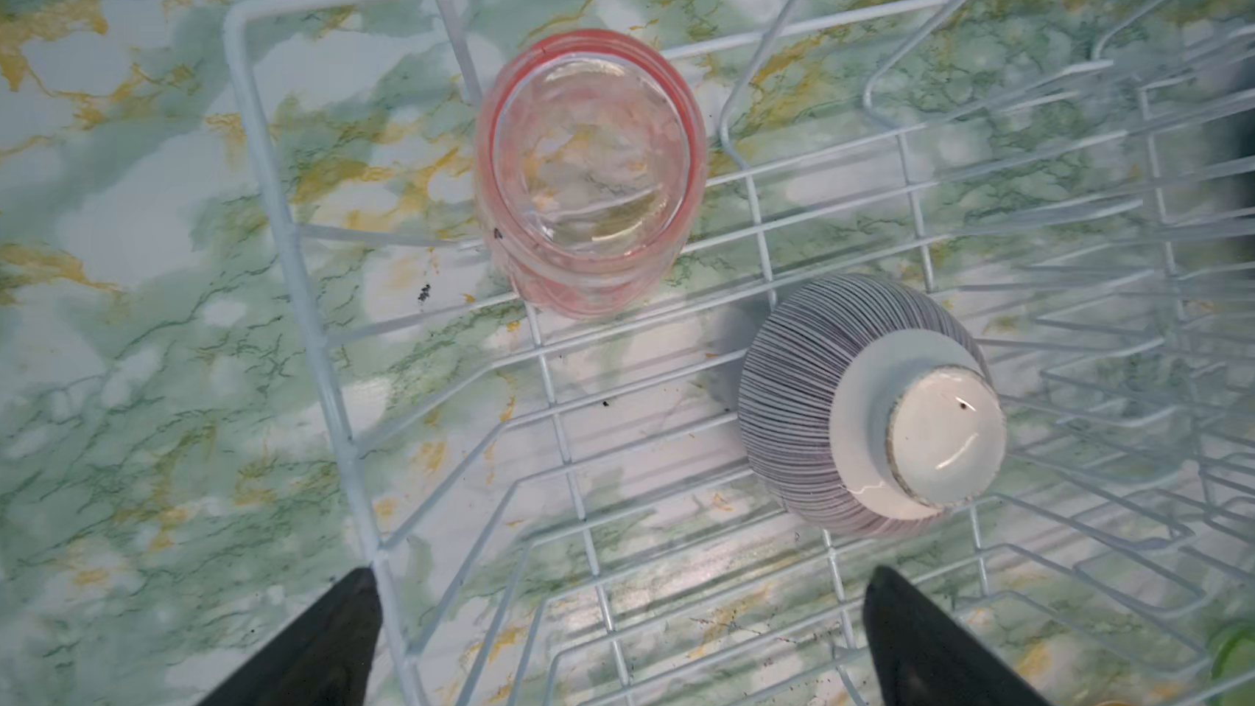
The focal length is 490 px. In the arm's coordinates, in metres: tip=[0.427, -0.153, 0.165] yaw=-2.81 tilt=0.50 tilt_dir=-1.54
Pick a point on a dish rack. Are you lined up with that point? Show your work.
Dish rack: pixel (620, 612)
Going straight down, the gripper lands at: (565, 422)
Offset right in the picture ≈ 0.027 m
Offset up in the picture ≈ -0.092 m
Picture right, in the arm's axes = (cos(yaw), sin(yaw)) = (cos(-2.81), sin(-2.81)) = (-0.946, -0.326)
Picture up, in the arm's axes = (-sin(yaw), cos(yaw)) = (0.326, -0.946)
Move = offset right × picture right + offset up × picture up = 0.027 × (-0.946, -0.326) + (-0.092) × (0.326, -0.946) = (-0.056, 0.078) m
Target = tip + move = (0.427, -0.153) + (-0.056, 0.078) = (0.371, -0.075) m
Distance to move = √((-0.056)² + 0.078²) = 0.096 m
Lined up (within 0.02 m)? 0.096 ≥ 0.02, so no
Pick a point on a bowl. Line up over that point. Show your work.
Bowl: pixel (870, 407)
Going straight down, the gripper lands at: (565, 422)
Offset right in the picture ≈ 0.109 m
Offset up in the picture ≈ 0.016 m
Picture right, in the arm's axes = (cos(yaw), sin(yaw)) = (cos(-2.81), sin(-2.81)) = (-0.946, -0.326)
Picture up, in the arm's axes = (-sin(yaw), cos(yaw)) = (0.326, -0.946)
Move = offset right × picture right + offset up × picture up = 0.109 × (-0.946, -0.326) + 0.016 × (0.326, -0.946) = (-0.098, -0.051) m
Target = tip + move = (0.427, -0.153) + (-0.098, -0.051) = (0.329, -0.204) m
Distance to move = √((-0.098)² + (-0.051)²) = 0.110 m
Lined up already (within 0.02 m)? 0.110 ≥ 0.02, so no
